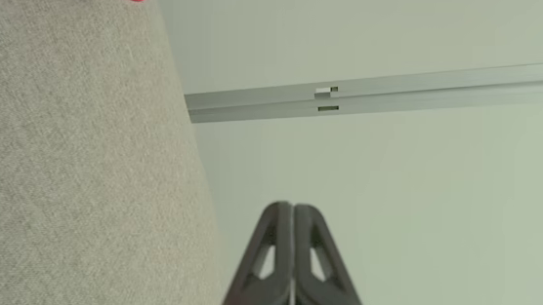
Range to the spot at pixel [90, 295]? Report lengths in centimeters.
22.1 cm
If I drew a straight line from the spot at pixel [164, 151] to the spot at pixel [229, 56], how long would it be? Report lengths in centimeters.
42.5 cm
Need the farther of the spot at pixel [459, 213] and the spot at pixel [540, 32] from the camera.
The spot at pixel [459, 213]
